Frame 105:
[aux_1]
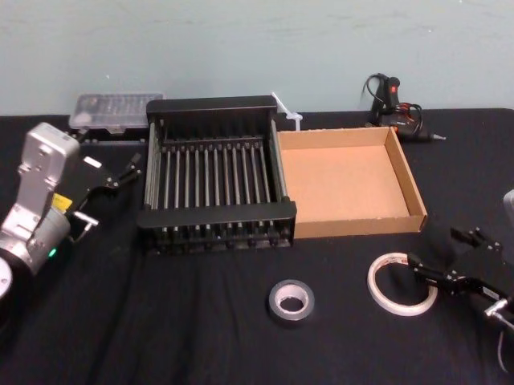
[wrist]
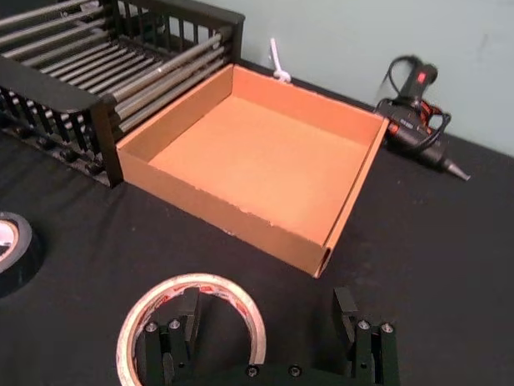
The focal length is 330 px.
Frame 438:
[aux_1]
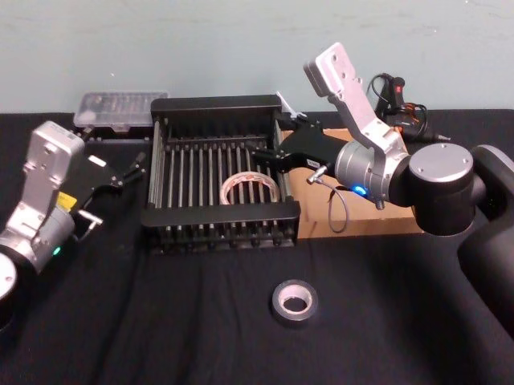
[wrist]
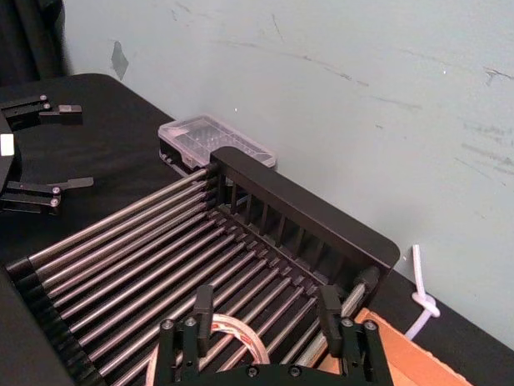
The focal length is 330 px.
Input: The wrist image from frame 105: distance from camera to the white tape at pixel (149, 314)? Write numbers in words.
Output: twenty-two centimetres
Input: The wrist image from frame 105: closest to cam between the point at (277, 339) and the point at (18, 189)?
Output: the point at (277, 339)
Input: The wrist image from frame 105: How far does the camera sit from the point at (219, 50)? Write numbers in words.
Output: thirty-eight centimetres
